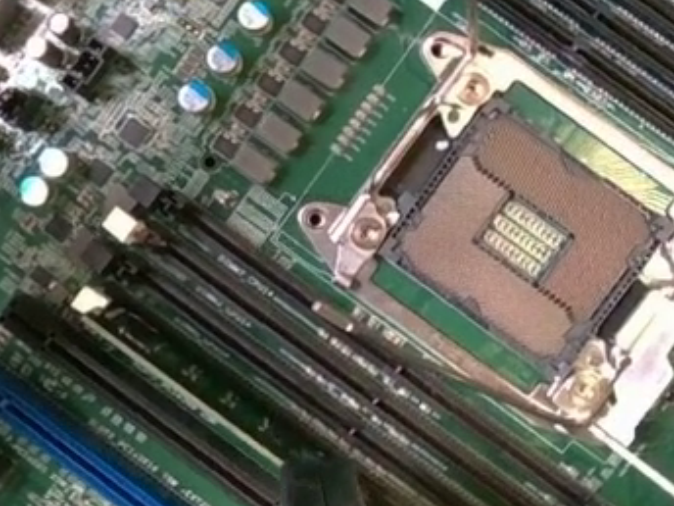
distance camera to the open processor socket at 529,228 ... 8.3 inches
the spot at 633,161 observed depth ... 8.3 inches
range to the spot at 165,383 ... 8.3 inches
